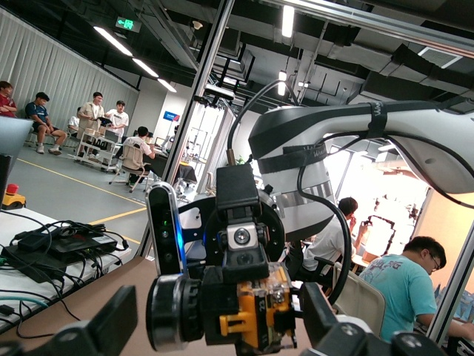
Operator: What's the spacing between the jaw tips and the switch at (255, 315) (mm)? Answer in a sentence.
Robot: The switch at (255, 315) is located 27mm from the end effector's fingertips.
